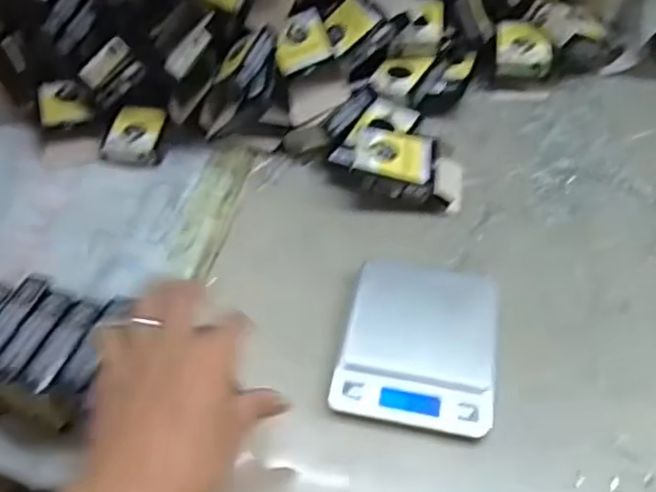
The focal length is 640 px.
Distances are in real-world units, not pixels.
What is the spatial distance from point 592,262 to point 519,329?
9.3 cm

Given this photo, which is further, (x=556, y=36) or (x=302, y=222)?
(x=556, y=36)

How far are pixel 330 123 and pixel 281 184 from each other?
0.070 metres

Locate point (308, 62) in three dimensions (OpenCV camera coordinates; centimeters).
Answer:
(-1.8, -16.7, 58.9)

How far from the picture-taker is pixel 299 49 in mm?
587

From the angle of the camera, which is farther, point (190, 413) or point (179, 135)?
point (179, 135)

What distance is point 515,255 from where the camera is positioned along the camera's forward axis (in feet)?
1.735

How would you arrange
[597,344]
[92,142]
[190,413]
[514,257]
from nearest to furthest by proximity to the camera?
[190,413] → [597,344] → [514,257] → [92,142]

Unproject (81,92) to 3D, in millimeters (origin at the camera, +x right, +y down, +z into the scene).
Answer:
(-249, -155, 639)

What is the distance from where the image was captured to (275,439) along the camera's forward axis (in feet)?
1.357

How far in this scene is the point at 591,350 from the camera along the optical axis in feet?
1.549

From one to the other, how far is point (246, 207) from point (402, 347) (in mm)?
197

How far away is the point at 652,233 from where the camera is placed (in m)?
0.543

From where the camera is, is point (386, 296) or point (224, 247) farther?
point (224, 247)

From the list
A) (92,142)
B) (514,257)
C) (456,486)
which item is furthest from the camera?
(92,142)

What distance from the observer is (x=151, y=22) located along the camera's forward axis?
24.96 inches

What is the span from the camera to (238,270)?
518 millimetres

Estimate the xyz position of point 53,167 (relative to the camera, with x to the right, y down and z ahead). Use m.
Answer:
(-0.257, -0.074, 0.593)

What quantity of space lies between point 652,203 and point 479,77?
0.705 feet

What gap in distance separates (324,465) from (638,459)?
198 millimetres

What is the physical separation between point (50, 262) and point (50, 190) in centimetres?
9.6

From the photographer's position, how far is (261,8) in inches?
23.03

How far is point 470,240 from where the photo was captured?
0.539m
